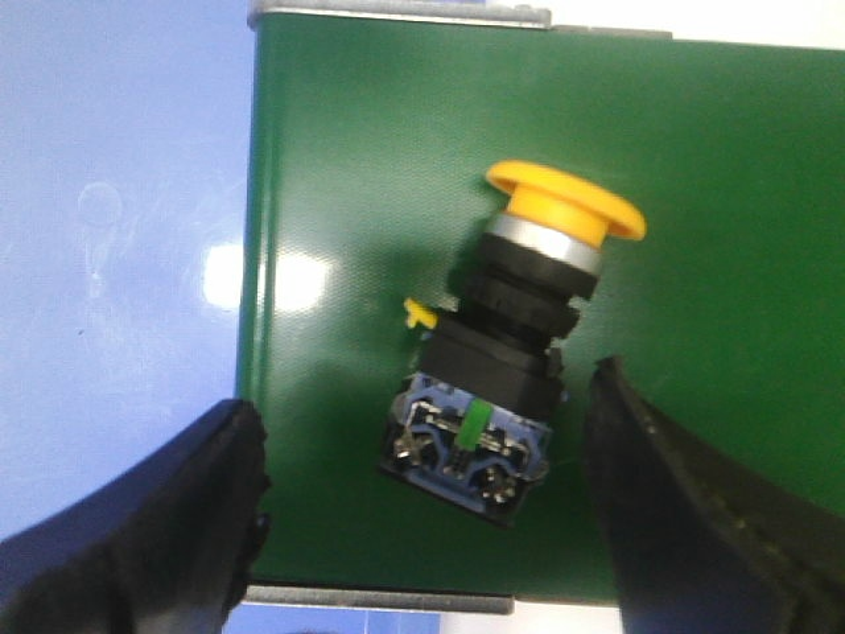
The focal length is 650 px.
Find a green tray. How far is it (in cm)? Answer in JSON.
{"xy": [383, 119], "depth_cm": 17.5}
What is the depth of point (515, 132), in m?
0.17
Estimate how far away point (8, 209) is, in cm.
23.7
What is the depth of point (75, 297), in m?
0.24
